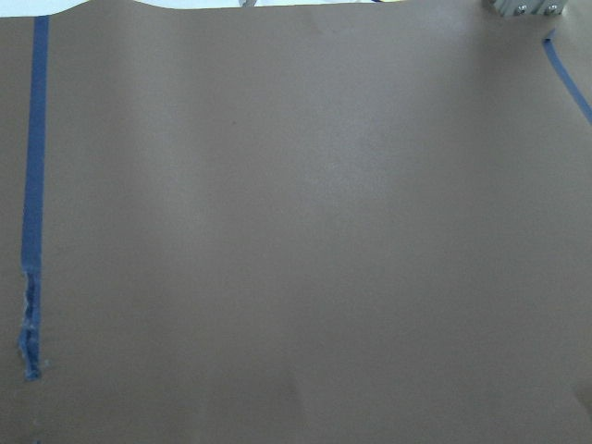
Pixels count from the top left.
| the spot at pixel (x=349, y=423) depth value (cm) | 21.1 |
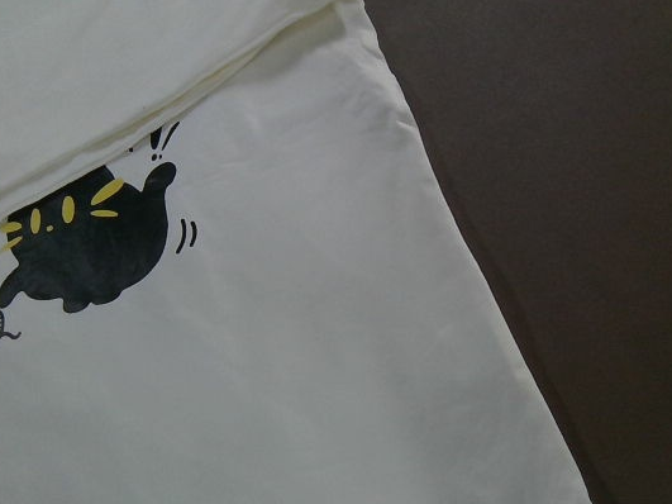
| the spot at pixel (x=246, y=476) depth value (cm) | 31.6 |
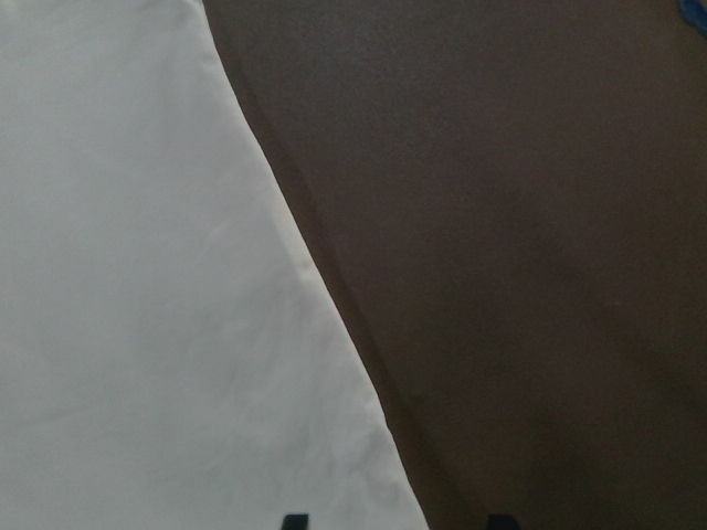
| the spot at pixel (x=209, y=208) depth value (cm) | 20.9 |
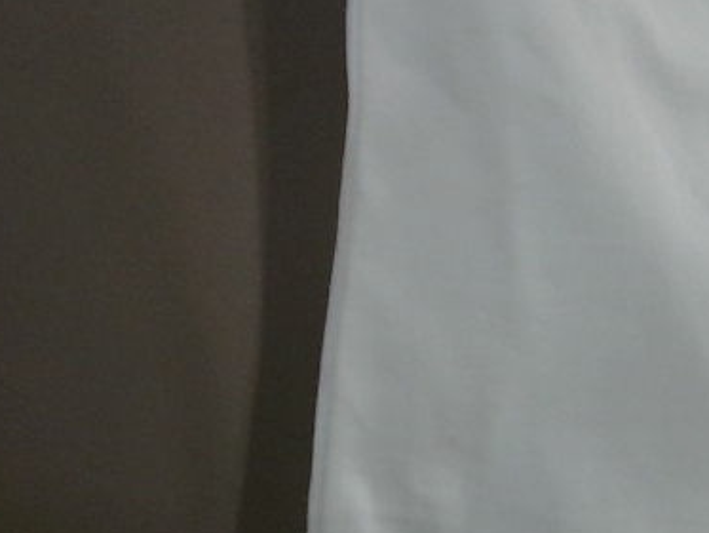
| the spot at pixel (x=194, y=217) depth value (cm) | 16.9 |
